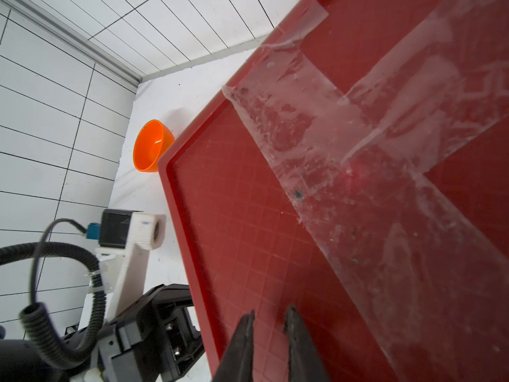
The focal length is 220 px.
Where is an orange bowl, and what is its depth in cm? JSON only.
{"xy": [150, 136], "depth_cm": 53.1}
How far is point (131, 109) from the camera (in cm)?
71.8
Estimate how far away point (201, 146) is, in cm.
15.5
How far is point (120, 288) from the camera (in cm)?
17.8
